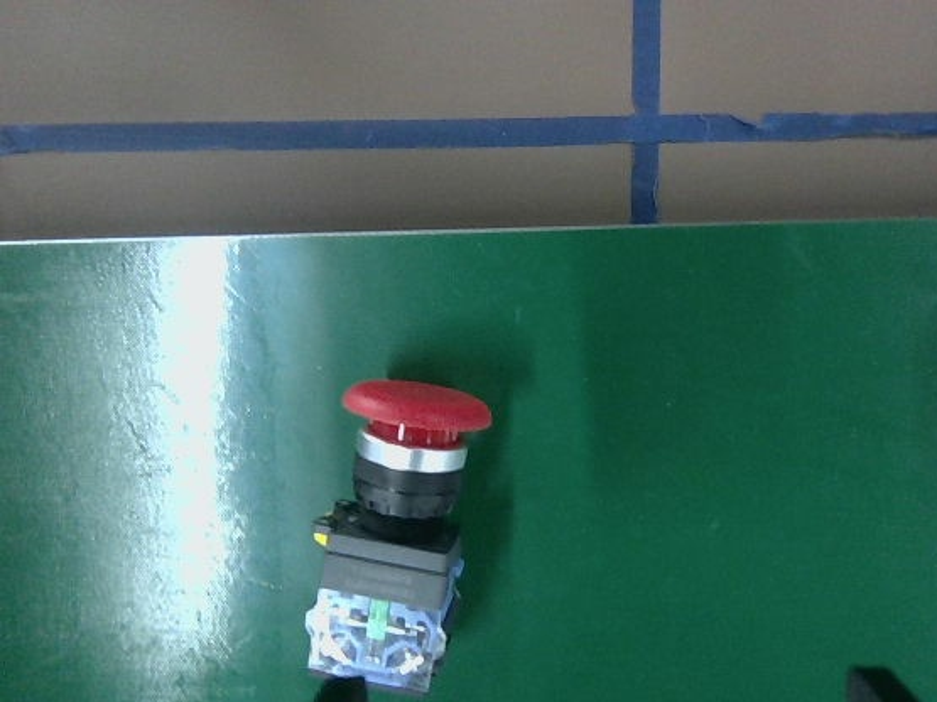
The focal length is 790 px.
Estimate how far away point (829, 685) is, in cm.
23.3
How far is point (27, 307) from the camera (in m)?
0.226
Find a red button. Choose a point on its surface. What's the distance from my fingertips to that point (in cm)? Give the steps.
Where the fingertips would meet: at (601, 687), depth ≈ 16.0 cm
Red button: at (414, 414), depth ≈ 20.4 cm
Forward = object depth - fingertip depth = 20.4 - 16.0 = 4.4 cm
Right of the fingertips ≈ -4.5 cm
Down from the fingertips ≈ -5.5 cm
Total distance = √(forward² + right² + down²) = √(4.4² + (-4.5)² + (-5.5)²) = 8.4 cm
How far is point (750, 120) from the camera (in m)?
0.282
